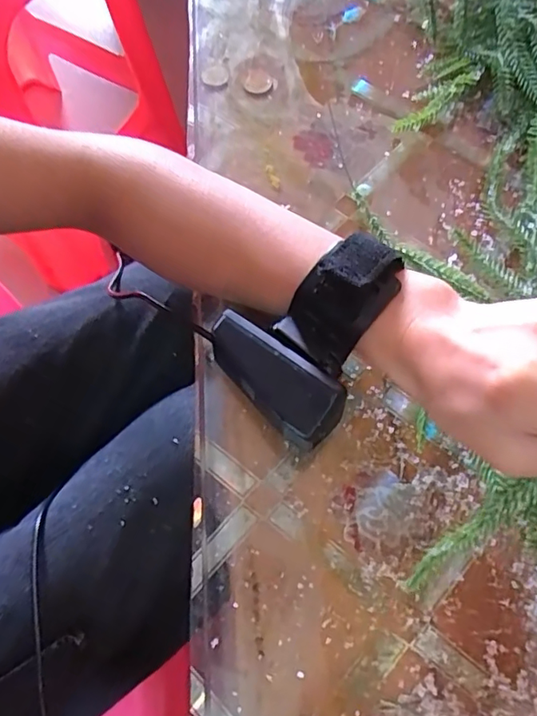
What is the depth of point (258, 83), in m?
0.361
